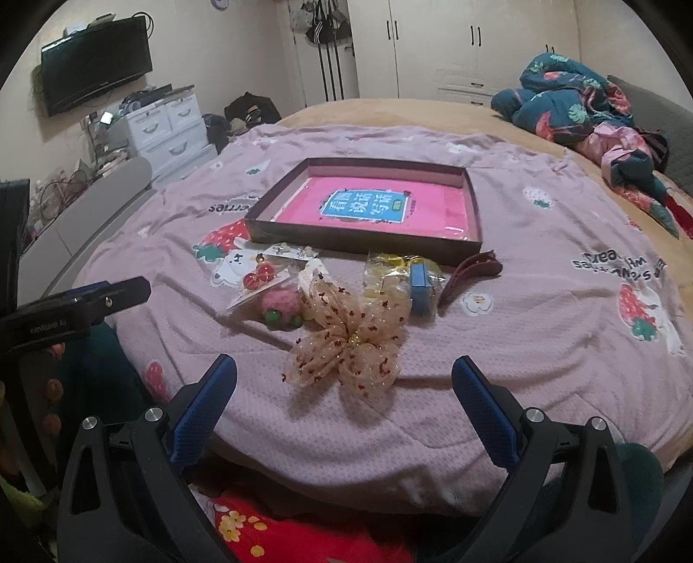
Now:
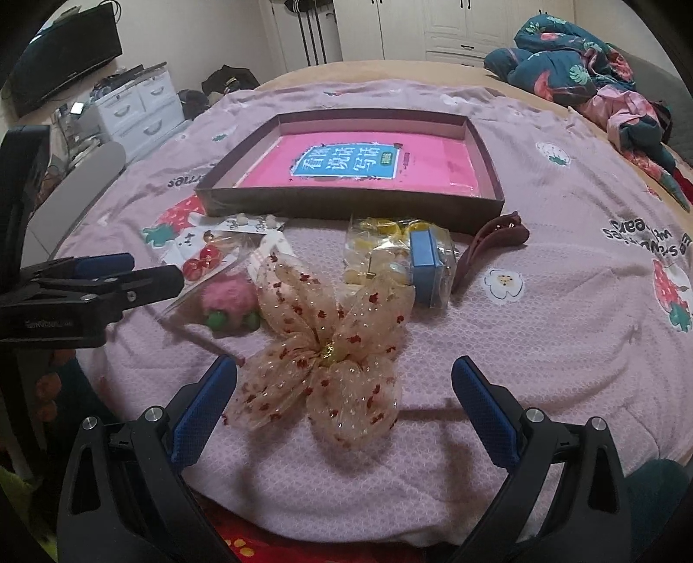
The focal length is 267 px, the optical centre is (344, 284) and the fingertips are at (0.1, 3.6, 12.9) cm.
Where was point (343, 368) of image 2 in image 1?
[364, 348]
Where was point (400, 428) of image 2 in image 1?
[400, 392]
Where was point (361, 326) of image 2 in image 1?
[377, 321]
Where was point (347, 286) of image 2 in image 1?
[366, 299]
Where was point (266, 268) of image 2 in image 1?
[314, 282]
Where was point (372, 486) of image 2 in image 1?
[380, 434]
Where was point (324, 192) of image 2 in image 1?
[348, 232]
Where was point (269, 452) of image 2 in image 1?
[305, 412]
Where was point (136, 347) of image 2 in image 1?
[194, 337]
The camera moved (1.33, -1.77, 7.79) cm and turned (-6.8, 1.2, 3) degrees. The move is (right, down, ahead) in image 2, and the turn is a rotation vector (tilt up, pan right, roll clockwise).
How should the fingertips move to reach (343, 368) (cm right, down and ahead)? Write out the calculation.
In image 1: (364, 348)
Lens distortion: small
Without the rotation = (364, 348) rotated by (6.8, -1.2, -3) degrees = (360, 314)
Disparity in y = 314 - 368 = -54 px
Pixels from centre = 314 - 284 = 30 px
Depth = (focal length * move down - pixels from centre * move ahead) / disparity = (267 * (-1.77) - 30 * 7.79) / (-54) = (-472.59 - 233.7) / (-54) = -706.29 / (-54) = 13.1 cm
Right of the camera: about 0.0 cm
Down from the camera: about 4.3 cm
Offset = (right, down, depth) - fingertips = (0.0, 4.3, 13.1) - (0.1, 3.6, 12.9) = (-0.1, 0.7, 0.2) cm
Would the fingertips close on that exact spot? yes
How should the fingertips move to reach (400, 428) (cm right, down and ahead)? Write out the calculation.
In image 1: (400, 392)
Lens distortion: too large to triangulate
Depth: about 12.5 cm
Right of the camera: about 3.0 cm
Down from the camera: about 7.6 cm
Offset = (right, down, depth) - fingertips = (3.0, 7.6, 12.5) - (0.1, 3.6, 12.9) = (2.9, 4.0, -0.4) cm
Would the fingertips close on that exact spot? no
